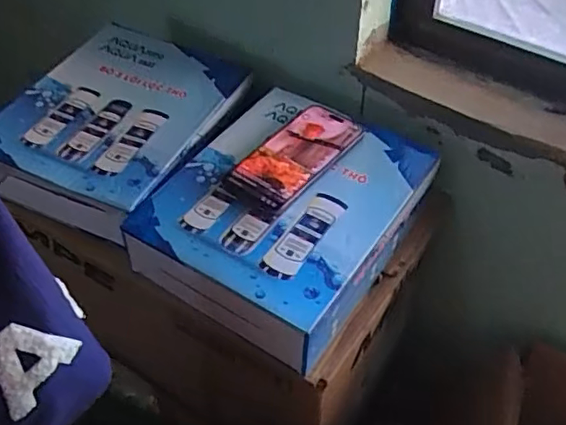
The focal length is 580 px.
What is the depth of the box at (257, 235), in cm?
61.7
